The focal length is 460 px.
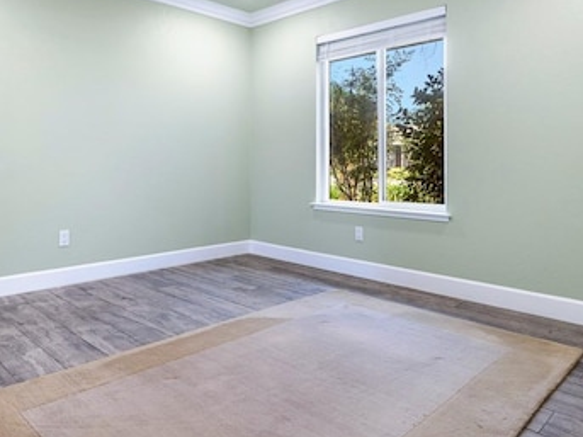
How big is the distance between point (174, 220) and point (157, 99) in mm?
1155

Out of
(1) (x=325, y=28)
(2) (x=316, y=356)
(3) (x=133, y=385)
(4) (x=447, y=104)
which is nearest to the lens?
(3) (x=133, y=385)

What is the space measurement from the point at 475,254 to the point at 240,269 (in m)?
2.01

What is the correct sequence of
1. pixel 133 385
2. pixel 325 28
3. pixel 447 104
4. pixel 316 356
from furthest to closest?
pixel 325 28
pixel 447 104
pixel 316 356
pixel 133 385

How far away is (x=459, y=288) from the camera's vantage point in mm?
3533

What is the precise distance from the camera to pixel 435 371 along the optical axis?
2.31m

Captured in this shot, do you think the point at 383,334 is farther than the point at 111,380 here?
Yes

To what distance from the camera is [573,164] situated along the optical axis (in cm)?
300

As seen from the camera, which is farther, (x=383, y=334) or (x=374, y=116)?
(x=374, y=116)

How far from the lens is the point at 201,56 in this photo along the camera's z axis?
442 cm

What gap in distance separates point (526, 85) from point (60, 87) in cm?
344

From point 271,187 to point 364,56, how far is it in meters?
1.61

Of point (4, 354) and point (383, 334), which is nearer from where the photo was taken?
point (4, 354)

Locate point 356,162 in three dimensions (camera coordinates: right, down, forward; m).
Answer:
(0.58, -0.53, 4.25)

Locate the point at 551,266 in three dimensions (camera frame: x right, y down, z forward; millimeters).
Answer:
(1666, 292, 3146)

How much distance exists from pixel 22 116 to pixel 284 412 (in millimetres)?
2881

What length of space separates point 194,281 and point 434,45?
2733 millimetres

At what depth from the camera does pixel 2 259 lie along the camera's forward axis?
329cm

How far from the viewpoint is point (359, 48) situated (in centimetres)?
401

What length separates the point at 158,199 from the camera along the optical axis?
4226 mm

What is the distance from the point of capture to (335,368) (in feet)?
7.59

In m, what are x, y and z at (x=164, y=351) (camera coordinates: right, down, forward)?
(-0.68, 0.69, 2.44)

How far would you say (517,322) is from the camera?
306cm
